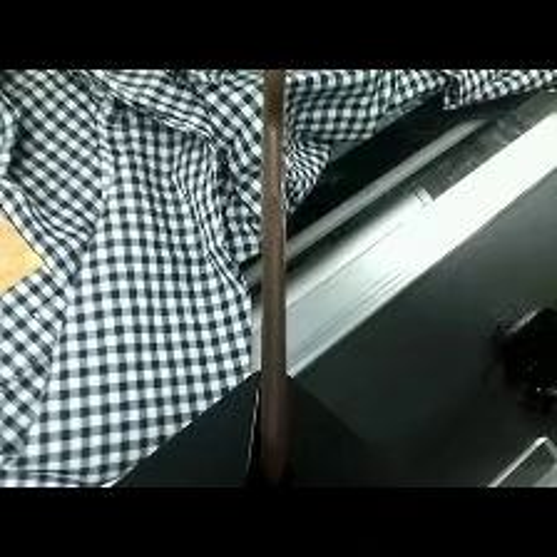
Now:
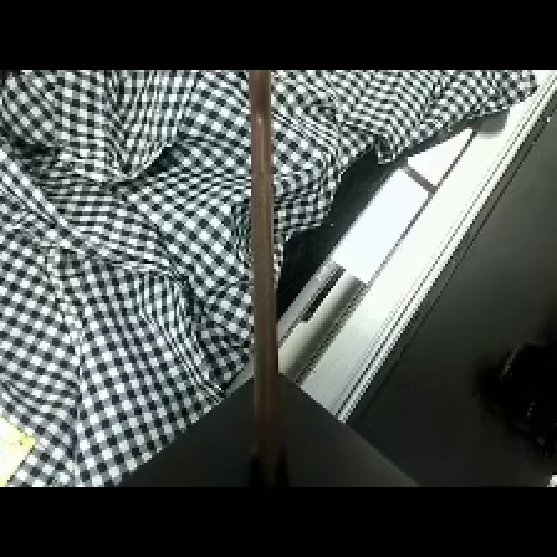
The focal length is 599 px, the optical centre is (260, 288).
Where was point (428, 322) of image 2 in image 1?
[453, 264]
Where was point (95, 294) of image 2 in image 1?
[135, 148]
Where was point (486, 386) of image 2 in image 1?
[495, 338]
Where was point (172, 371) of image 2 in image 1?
[189, 239]
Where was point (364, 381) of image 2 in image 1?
[373, 302]
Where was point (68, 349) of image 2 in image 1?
[96, 192]
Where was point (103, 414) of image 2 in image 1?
[113, 252]
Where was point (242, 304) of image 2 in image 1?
hidden
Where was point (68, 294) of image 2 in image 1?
[109, 143]
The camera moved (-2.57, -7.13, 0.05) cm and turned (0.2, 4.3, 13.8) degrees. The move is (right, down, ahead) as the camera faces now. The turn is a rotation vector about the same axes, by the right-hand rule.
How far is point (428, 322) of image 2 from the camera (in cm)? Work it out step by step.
In image 1: (453, 264)
Lens distortion: small
Corrected for the turn = (453, 264) rotated by (-0.2, -4.3, -13.8) degrees = (394, 227)
Shift in y = 227 − 322 = -95 px
Pixels from centre = 227 − 288 = -61 px
Depth = (focal length × move down − pixels from centre × move ahead) / shift = (599 × (-7.13) − (-61) × 0.05) / (-95) = (-4270.87 − (-3.05)) / (-95) = -4267.82 / (-95) = 44.9 cm
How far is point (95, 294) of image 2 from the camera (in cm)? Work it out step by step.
In image 1: (135, 148)
Lens distortion: small
Corrected for the turn = (135, 148) rotated by (-0.2, -4.3, -13.8) degrees = (57, 187)
Shift in y = 187 − 294 = -107 px
Pixels from centre = 187 − 288 = -101 px
Depth = (focal length × move down − pixels from centre × move ahead) / shift = (599 × (-7.13) − (-101) × 0.05) / (-107) = (-4270.87 − (-5.05)) / (-107) = -4265.82 / (-107) = 39.9 cm
